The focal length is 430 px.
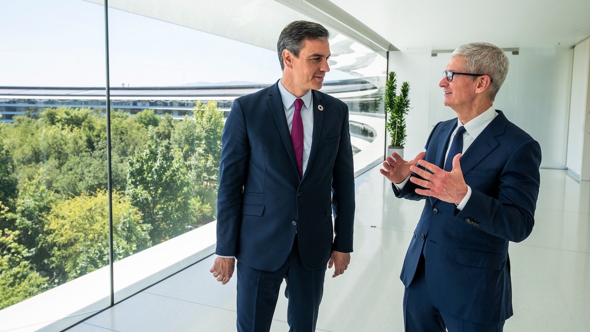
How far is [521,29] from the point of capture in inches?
373

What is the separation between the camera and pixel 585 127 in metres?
10.3

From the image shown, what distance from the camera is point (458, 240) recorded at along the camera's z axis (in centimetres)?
166

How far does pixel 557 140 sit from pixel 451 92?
12590mm

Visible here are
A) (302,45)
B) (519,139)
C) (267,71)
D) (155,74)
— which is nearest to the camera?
(519,139)

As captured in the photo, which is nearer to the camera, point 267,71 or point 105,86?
point 105,86

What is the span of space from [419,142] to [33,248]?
12181mm

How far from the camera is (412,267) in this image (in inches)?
71.5

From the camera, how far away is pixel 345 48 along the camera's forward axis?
1016cm

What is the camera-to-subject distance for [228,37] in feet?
17.9

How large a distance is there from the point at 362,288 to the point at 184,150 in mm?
2361

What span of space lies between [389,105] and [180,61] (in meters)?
8.78

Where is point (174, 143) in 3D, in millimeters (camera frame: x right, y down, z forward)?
(-1252, -237, 4516)

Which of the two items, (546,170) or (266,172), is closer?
(266,172)

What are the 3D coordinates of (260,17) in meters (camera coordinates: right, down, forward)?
(-0.48, -2.05, 6.00)

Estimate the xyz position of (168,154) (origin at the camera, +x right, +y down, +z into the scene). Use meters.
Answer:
(-1.28, -0.11, 4.40)

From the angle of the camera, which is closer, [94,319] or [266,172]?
[266,172]

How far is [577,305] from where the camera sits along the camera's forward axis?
361 centimetres

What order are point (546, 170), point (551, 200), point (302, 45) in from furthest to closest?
point (546, 170)
point (551, 200)
point (302, 45)

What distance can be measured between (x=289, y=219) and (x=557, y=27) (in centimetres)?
982

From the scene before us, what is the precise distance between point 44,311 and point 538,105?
1312 cm

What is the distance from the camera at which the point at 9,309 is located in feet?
8.90

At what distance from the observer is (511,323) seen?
3309 millimetres
